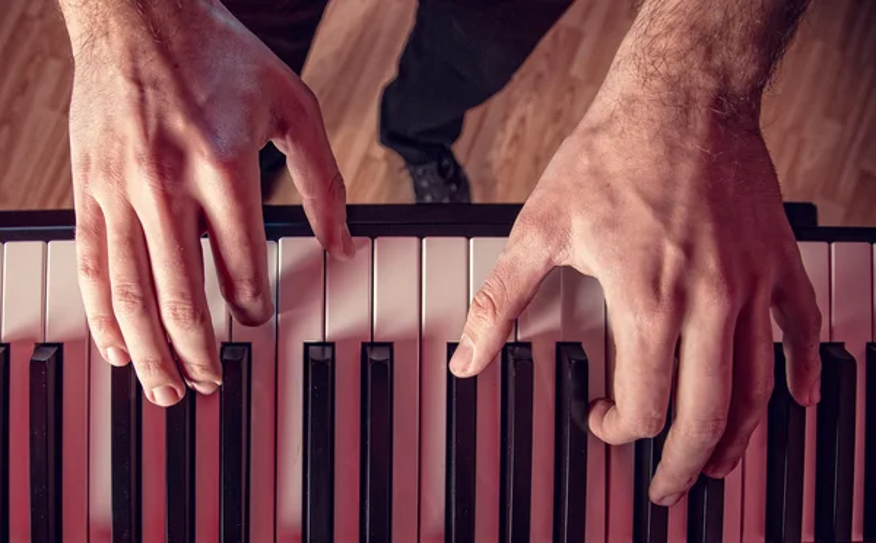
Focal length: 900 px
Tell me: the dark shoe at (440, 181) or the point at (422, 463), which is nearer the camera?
the point at (422, 463)

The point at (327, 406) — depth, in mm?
836 millimeters

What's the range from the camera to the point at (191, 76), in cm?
79.3 centimeters

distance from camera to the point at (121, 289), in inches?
30.4 inches

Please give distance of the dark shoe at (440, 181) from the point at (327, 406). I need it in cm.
60.9 centimeters

